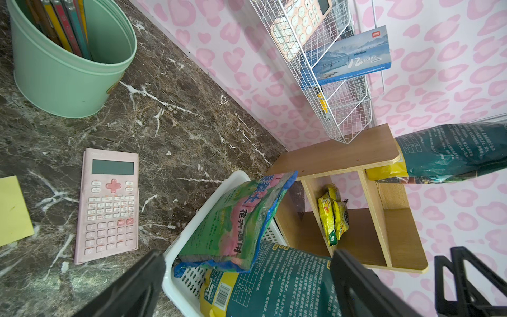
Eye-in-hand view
1. Should the operator aim the camera further right or left to frame the pink calculator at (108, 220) in the middle?
(A) right
(B) left
(B) left
2. Is the claim 'the pink calculator is not on the right side of the photo' correct?
(A) no
(B) yes
(B) yes
